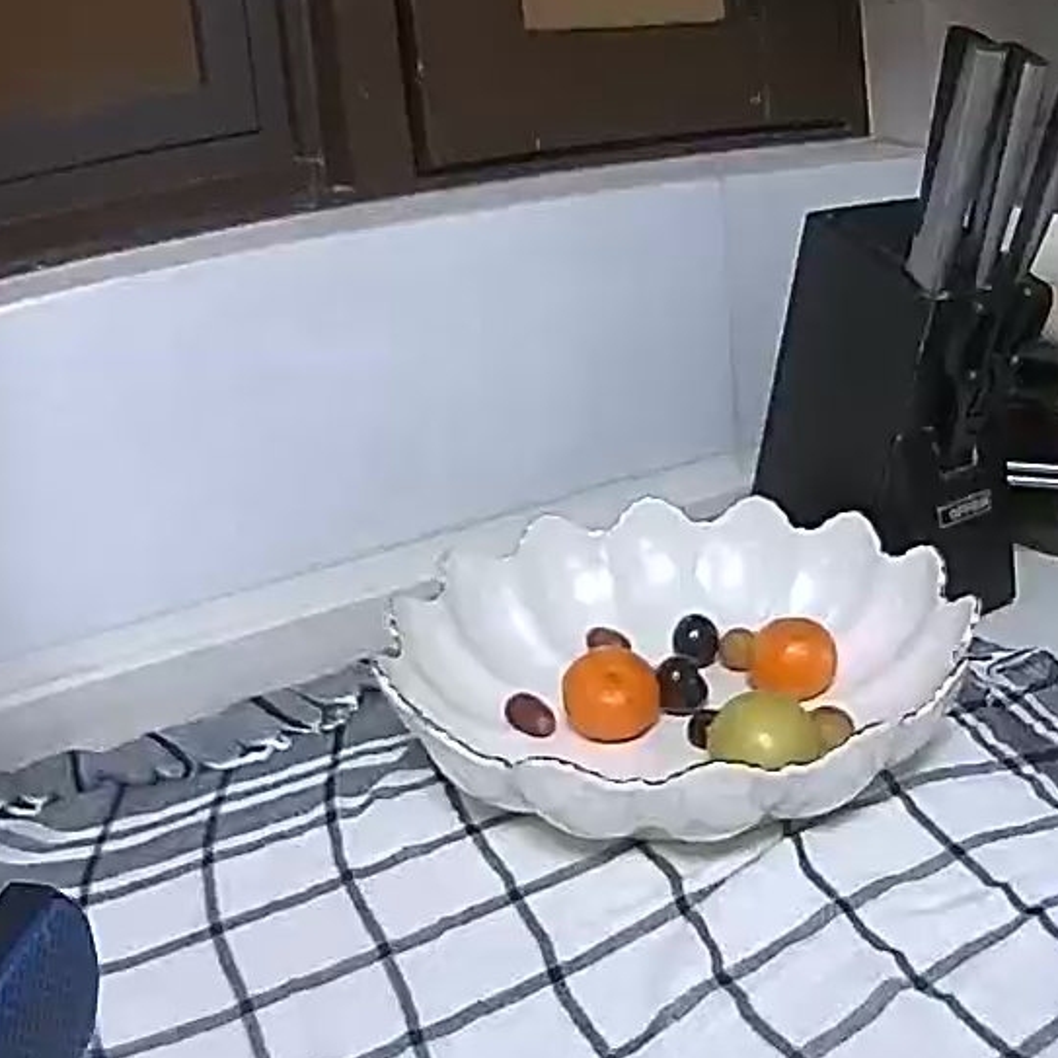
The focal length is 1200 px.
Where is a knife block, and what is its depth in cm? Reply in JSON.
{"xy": [877, 365], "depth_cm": 61.3}
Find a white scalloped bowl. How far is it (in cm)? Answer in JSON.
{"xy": [488, 628], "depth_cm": 63.6}
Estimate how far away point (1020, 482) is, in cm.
67.8
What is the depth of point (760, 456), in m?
0.741
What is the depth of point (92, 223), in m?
0.663
